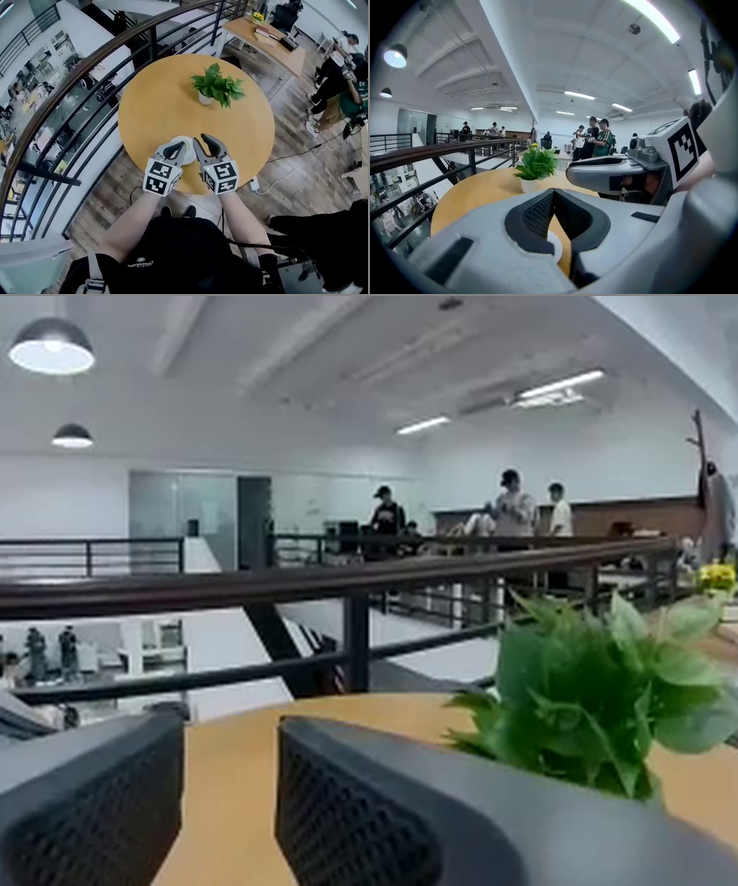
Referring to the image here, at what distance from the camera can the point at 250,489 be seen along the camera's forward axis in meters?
5.406

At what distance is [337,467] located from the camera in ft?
18.904

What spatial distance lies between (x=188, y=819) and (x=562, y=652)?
42.4 cm

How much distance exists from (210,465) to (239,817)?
534.2 centimetres

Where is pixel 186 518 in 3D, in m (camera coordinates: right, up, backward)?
(-2.426, 0.950, -5.227)

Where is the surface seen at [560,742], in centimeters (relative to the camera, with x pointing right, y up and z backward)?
(15.6, -12.1, -34.6)

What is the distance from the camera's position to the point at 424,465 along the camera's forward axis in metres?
6.182

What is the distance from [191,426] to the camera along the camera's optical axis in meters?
4.867

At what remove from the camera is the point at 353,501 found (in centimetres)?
592.0

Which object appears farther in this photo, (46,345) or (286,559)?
(286,559)

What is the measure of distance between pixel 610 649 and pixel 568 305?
2.224 meters

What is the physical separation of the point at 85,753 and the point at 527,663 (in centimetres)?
36.5

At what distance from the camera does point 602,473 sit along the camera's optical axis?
17.473ft

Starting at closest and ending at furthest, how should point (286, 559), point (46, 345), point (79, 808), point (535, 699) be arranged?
point (79, 808) < point (535, 699) < point (46, 345) < point (286, 559)

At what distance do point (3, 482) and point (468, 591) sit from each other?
577.6cm

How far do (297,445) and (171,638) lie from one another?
309.3cm

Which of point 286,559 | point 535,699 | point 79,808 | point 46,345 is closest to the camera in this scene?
point 79,808

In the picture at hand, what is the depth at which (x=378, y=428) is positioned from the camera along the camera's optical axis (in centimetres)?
595.0

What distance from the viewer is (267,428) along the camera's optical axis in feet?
17.464

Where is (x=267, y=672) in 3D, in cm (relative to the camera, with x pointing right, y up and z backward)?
(-23.1, -19.5, -97.7)

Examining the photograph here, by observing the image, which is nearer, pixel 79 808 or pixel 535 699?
pixel 79 808

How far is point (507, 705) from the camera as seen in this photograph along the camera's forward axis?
396mm
